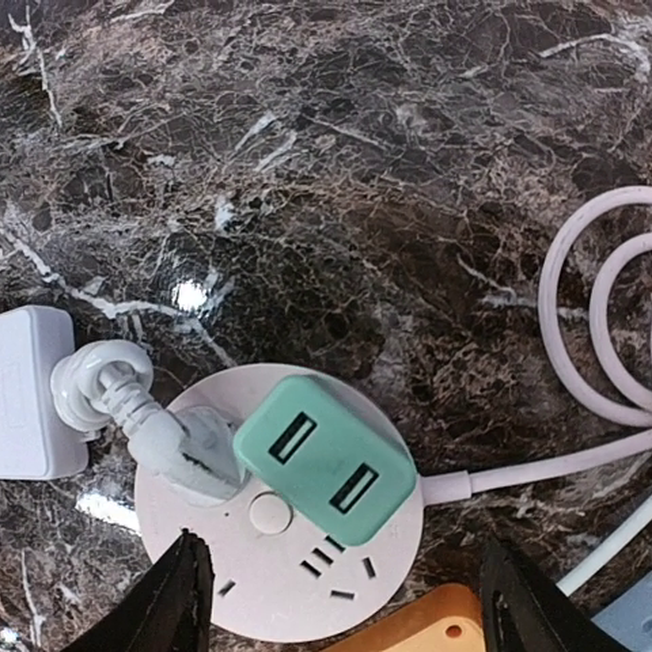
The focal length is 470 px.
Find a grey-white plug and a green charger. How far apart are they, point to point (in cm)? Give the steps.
Grey-white plug: at (186, 455), depth ≈ 12.4 cm
Green charger: at (325, 461), depth ≈ 10.1 cm
Difference across the image ≈ 4.2 cm
Depth difference = 12.4 - 10.1 = 2.3 cm
Distance = sqrt(difference across the image^2 + depth difference^2) = sqrt(4.2^2 + 2.3^2) = 4.8 cm
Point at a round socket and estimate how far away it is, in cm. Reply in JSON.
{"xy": [303, 586], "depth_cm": 13.9}
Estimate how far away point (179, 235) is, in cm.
19.3
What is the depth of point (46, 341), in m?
0.17
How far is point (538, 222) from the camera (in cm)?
16.9
